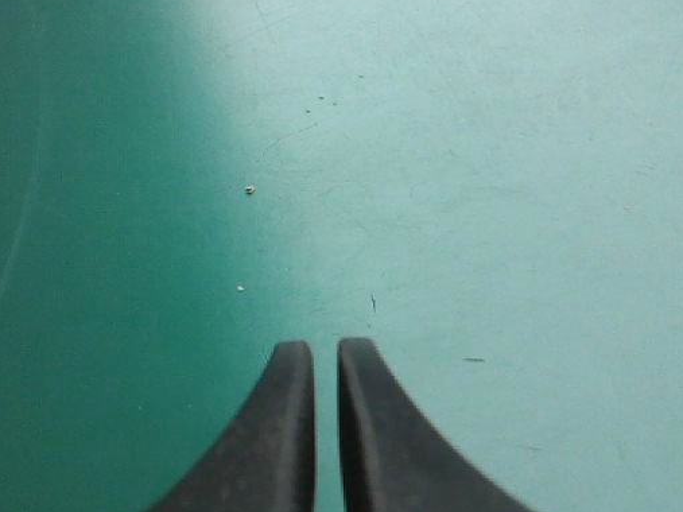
Query: Estimate the distance between the camera and the spot at pixel 396,213.
Result: Around 31 cm
Query: Taking depth into account, what's the distance between the spot at pixel 531,54 and the spot at pixel 341,222?
Result: Around 15 cm
Query: The spot at pixel 341,222 and the spot at pixel 27,54: which one is nearer to the camera?
Result: The spot at pixel 341,222
Query: Tell me how far into the scene the spot at pixel 531,54 sits, measured from the camera.
Result: Around 37 cm
